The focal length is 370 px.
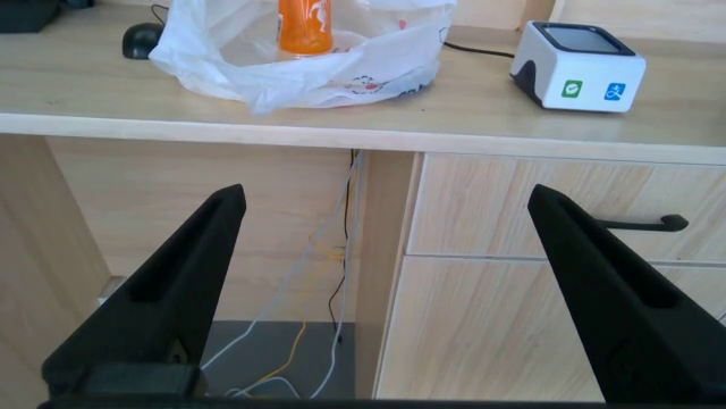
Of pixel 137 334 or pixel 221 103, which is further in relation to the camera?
pixel 221 103

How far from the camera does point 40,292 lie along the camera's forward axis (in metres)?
0.860

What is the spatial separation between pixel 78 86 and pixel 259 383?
976mm

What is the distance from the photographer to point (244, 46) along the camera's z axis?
0.474m

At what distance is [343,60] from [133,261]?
1064 millimetres

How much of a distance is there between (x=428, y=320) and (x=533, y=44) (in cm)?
36.3

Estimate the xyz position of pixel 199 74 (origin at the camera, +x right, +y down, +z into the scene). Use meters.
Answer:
(-0.135, -0.116, 0.306)

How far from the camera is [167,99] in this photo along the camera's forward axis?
358mm

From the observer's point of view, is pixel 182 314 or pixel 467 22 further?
pixel 467 22

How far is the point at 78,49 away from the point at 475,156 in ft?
1.675

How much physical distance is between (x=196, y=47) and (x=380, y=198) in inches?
15.26

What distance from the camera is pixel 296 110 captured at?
1.132 feet

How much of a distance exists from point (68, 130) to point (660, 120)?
1.911ft

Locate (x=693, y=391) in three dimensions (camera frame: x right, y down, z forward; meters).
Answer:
(0.059, 0.031, 0.066)

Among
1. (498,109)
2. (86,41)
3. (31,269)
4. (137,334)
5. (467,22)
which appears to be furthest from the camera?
(31,269)

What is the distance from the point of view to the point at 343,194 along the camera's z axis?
3.027 feet

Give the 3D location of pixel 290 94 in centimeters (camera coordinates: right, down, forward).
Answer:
(-5.4, -9.1, 28.5)

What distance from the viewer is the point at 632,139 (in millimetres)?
353

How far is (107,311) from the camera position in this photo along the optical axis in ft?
0.251

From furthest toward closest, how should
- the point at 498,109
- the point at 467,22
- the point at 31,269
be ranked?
1. the point at 31,269
2. the point at 467,22
3. the point at 498,109

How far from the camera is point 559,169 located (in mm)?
362

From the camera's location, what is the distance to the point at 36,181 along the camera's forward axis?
82.3cm
